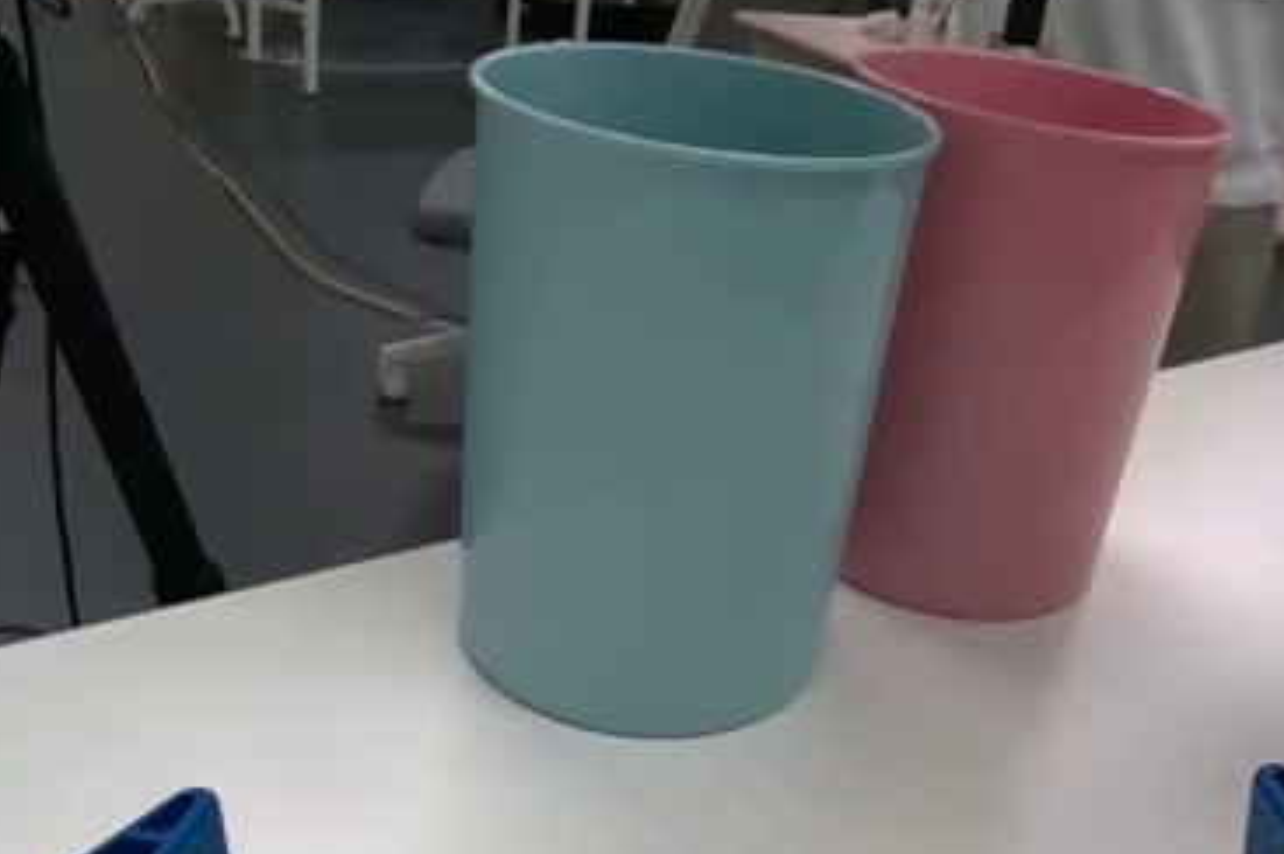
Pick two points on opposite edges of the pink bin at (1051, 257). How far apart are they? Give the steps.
True span ≈ 23.4 cm
Edge pixels: (1031, 618), (1043, 65)
Span in the image = √((1043 - 1031)² + (618 - 65)²) = 553 px
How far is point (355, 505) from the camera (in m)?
2.107
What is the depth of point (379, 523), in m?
2.073
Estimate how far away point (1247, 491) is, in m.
0.723
